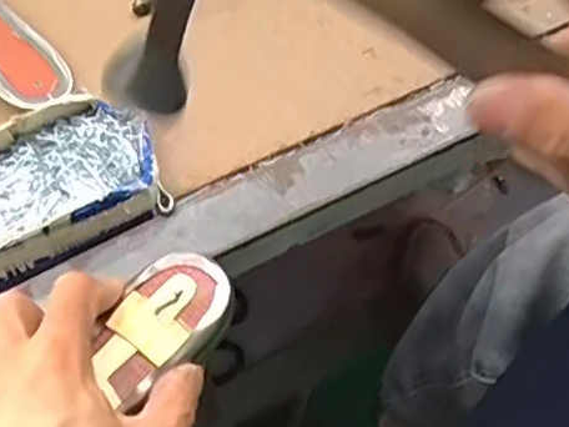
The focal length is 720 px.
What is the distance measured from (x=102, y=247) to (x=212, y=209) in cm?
6.4

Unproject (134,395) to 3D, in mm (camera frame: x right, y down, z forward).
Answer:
(-64, 78, 304)

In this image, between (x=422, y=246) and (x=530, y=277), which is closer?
(x=530, y=277)

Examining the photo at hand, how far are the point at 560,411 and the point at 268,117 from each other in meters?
0.23

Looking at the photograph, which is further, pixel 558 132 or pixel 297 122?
pixel 297 122

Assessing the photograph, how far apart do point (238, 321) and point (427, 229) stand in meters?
0.23

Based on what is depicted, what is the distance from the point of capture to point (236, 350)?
76.5 cm

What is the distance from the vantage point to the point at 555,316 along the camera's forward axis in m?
0.38

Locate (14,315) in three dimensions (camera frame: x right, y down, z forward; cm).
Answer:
(-11.2, 4.2, 29.3)

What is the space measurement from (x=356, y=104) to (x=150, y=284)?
179 mm

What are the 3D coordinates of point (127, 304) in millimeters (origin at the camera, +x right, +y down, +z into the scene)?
(-71, 41, 320)

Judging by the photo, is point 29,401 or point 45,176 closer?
point 29,401

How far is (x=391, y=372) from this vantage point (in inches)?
25.00

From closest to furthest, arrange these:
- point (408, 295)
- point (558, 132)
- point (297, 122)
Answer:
1. point (558, 132)
2. point (297, 122)
3. point (408, 295)

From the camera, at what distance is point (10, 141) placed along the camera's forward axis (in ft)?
1.33

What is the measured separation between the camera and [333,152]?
0.42m

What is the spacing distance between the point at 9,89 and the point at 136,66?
0.23 m

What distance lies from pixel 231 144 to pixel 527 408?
0.23 meters

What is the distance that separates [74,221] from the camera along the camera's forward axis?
0.36 metres

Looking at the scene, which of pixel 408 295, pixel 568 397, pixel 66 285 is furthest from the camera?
pixel 408 295

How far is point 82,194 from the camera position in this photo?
1.286ft

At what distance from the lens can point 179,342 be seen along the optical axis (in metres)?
0.32

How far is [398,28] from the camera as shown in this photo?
22.0 centimetres
